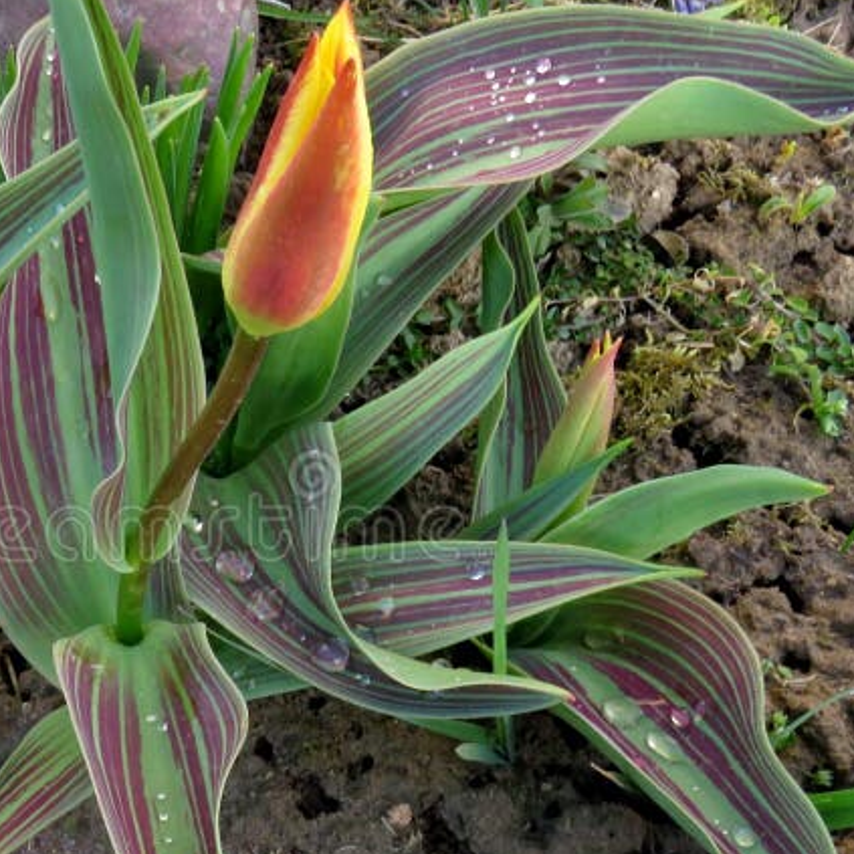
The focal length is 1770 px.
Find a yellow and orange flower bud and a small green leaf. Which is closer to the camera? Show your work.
Yellow and orange flower bud: pixel (303, 192), depth ≈ 27.4 cm
Small green leaf: pixel (679, 507), depth ≈ 39.9 cm
Depths: 27.4 < 39.9
Closer: yellow and orange flower bud
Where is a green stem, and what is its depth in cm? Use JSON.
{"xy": [184, 477], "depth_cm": 34.6}
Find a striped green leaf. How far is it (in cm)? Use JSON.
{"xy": [122, 243], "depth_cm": 33.2}
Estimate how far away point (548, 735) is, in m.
0.43
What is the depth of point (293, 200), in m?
0.28
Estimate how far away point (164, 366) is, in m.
0.36
